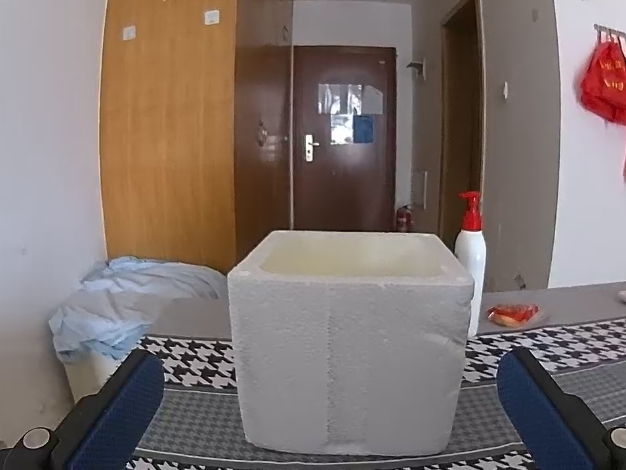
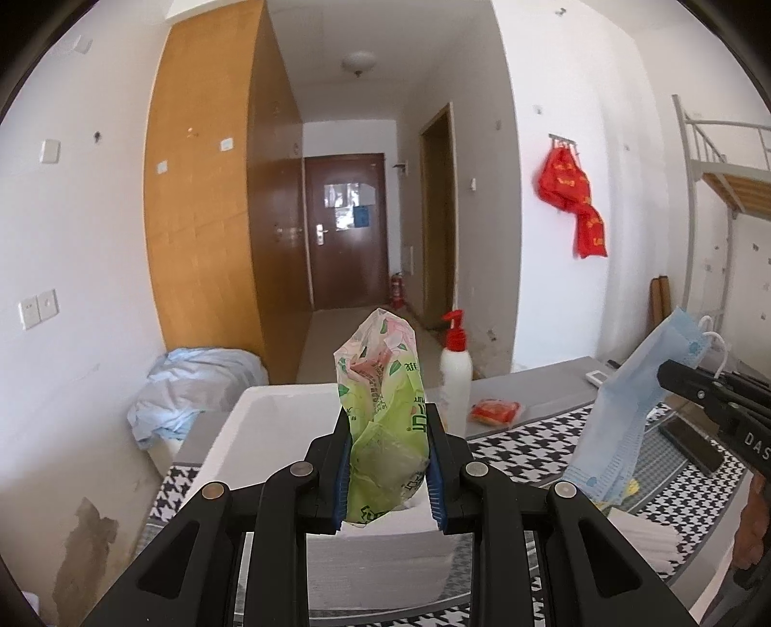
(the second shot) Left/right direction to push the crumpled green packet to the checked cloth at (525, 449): right.
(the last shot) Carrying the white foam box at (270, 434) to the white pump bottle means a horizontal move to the right in the frame.
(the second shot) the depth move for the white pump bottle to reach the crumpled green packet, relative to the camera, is closer
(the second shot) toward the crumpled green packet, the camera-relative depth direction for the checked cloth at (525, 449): closer
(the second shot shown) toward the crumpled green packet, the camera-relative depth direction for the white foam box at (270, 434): closer
